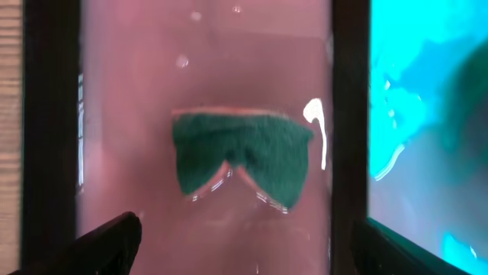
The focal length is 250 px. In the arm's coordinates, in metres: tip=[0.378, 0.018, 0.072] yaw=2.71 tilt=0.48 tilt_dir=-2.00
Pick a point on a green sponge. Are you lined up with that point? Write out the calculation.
Green sponge: pixel (260, 141)
Where the gripper would land: (243, 191)
Offset right in the picture: about 0.010 m
Offset up in the picture: about 0.033 m
Picture right, in the arm's axes = (cos(yaw), sin(yaw)) = (cos(2.71), sin(2.71)) = (-0.908, 0.418)
Picture up, in the arm's axes = (-sin(yaw), cos(yaw)) = (-0.418, -0.908)
Move = offset right * picture right + offset up * picture up = 0.010 * (-0.908, 0.418) + 0.033 * (-0.418, -0.908) = (-0.023, -0.026) m
New position = tip + move = (0.378, 0.018) + (-0.023, -0.026) = (0.355, -0.008) m
Length of the move = sqrt((-0.023)^2 + (-0.026)^2) = 0.035 m
Lined up (within 0.02 m)? 0.035 >= 0.02, so no
